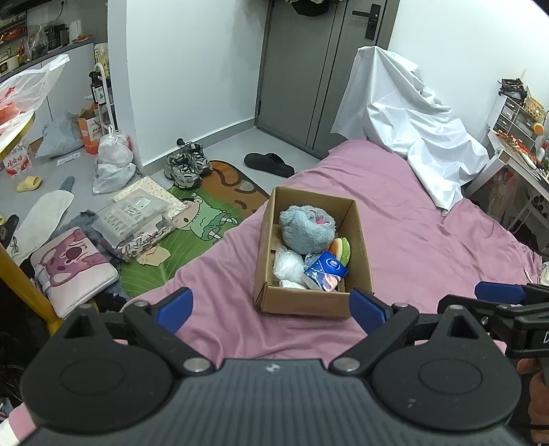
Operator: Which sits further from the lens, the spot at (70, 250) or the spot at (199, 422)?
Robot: The spot at (70, 250).
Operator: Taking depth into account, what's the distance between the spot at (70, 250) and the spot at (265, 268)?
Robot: About 0.846 m.
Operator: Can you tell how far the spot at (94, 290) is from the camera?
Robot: About 0.678 m.
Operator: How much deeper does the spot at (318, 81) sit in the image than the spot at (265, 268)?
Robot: About 0.903 m.
